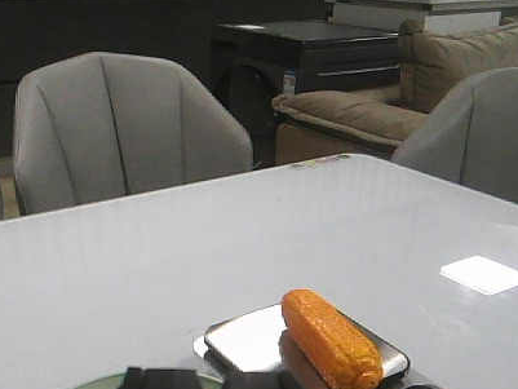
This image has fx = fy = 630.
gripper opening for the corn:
4.5 cm
